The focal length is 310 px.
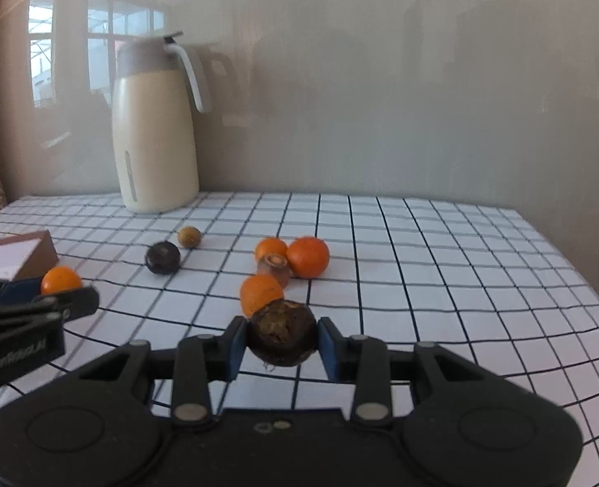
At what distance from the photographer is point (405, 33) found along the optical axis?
38.3cm

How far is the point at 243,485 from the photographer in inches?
1.47

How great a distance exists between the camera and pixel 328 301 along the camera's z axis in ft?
0.911

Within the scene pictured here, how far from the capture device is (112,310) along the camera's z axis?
9.97 inches

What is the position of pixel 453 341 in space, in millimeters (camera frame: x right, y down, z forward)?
(131, 82, 228)

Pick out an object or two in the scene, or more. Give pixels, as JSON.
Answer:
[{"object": "window", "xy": [96, 44]}]

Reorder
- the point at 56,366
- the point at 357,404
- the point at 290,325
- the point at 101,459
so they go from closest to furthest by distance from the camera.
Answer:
the point at 101,459 → the point at 357,404 → the point at 290,325 → the point at 56,366

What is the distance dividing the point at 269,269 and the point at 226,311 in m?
0.054

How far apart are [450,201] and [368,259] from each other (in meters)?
0.277

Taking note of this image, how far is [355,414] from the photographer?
57 mm

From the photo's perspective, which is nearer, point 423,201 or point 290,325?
point 290,325

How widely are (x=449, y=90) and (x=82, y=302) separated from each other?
54.2cm

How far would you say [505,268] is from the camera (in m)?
0.323

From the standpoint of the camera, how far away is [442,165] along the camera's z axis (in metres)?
0.481

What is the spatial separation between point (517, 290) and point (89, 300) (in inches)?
15.51

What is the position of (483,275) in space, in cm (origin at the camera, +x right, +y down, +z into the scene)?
(21.4, 3.5, 31.1)

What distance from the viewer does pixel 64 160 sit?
529 millimetres

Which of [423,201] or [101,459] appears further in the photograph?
[423,201]
